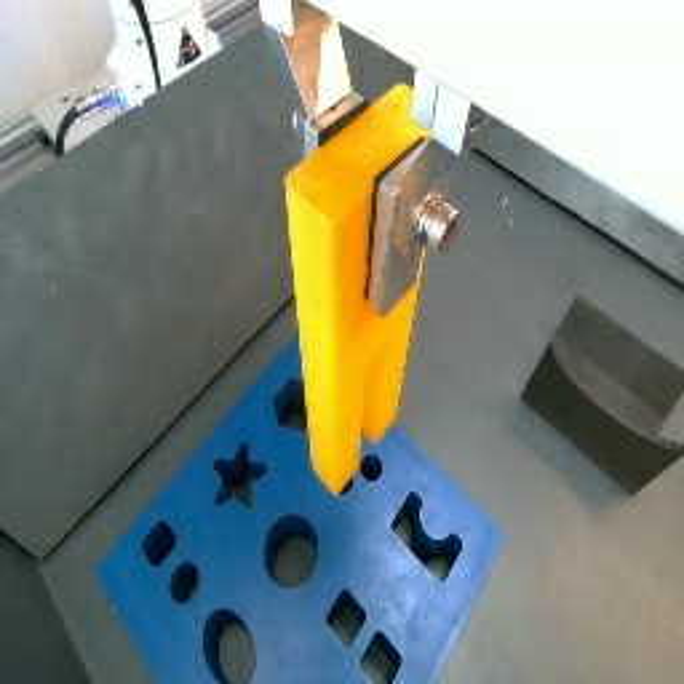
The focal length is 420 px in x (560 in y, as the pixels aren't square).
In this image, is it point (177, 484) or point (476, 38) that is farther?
point (177, 484)

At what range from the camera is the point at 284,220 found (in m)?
0.48

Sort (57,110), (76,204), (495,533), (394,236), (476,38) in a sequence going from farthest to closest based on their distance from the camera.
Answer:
(57,110), (76,204), (495,533), (394,236), (476,38)

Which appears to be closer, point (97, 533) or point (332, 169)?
point (332, 169)

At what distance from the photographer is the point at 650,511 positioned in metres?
0.38

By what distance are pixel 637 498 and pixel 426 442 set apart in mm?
198

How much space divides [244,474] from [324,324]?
27.7 centimetres

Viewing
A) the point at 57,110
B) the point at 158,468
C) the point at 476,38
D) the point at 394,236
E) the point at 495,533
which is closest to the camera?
the point at 476,38

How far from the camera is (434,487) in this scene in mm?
346

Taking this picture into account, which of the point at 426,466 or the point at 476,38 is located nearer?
the point at 476,38

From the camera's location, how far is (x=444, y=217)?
11.3 cm

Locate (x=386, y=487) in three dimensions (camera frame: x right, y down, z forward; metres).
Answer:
(0.043, 0.089, 0.347)

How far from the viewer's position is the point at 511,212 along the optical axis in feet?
1.83

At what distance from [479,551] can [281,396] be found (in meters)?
0.20

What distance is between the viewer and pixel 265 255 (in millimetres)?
470

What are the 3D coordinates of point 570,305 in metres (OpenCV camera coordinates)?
(0.256, -0.032, 0.450)

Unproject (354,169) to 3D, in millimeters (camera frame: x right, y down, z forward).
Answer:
(6, -39, 123)

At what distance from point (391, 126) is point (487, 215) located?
1.543ft

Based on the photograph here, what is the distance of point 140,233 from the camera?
15.64 inches

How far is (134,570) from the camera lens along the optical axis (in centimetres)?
32.1

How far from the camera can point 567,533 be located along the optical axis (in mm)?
377

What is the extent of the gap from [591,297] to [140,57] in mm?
618

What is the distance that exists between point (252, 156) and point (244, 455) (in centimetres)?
24.3
